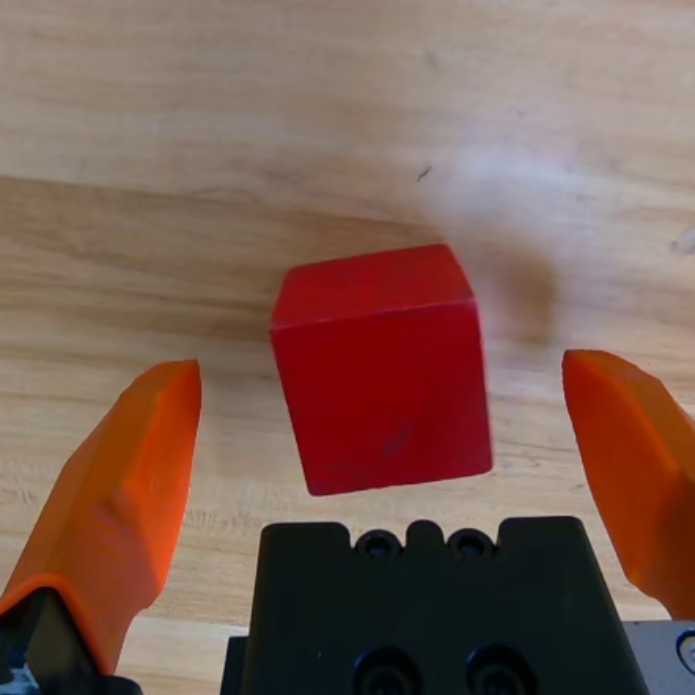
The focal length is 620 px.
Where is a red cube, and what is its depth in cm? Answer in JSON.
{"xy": [375, 335], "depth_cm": 11.7}
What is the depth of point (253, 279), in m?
0.155
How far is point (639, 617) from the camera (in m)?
0.197
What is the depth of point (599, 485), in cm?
12.3
